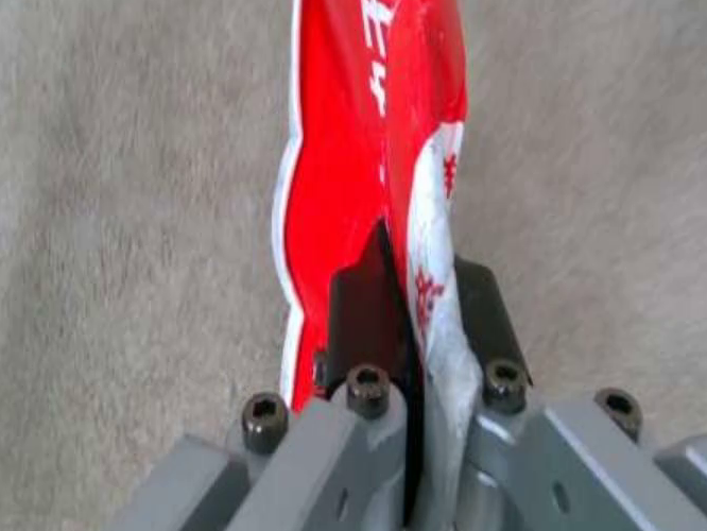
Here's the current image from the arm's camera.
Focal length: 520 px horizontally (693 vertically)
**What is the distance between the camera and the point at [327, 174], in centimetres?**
14.8 centimetres.

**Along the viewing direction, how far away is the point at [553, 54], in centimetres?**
33.0 centimetres.

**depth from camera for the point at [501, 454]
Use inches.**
3.4 inches.

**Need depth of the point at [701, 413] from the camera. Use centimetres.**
30.2 centimetres.

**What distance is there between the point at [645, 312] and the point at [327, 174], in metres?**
0.250 metres.

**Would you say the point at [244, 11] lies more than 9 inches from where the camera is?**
Yes.

